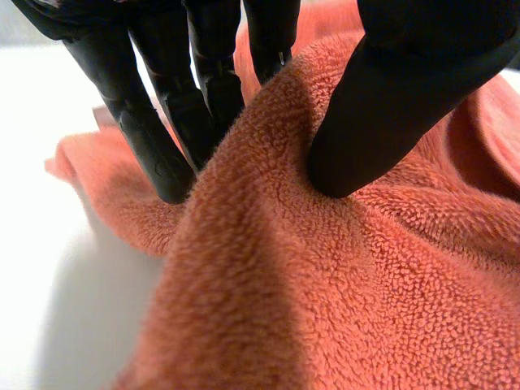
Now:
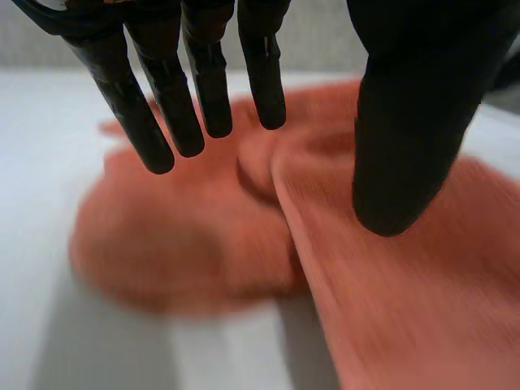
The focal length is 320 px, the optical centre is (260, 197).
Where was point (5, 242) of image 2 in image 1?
out of view
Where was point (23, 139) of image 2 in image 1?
out of view
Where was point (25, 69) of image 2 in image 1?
out of view
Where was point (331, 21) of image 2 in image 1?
out of view
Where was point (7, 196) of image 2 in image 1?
out of view
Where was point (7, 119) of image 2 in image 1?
out of view
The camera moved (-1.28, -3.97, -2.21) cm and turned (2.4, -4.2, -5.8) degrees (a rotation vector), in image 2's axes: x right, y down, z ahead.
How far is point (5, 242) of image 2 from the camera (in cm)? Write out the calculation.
In image 1: out of view, so can't triangulate
Estimated depth: about 22.1 cm
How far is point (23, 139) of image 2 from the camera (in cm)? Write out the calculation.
In image 1: out of view, so can't triangulate
Estimated depth: about 35.7 cm
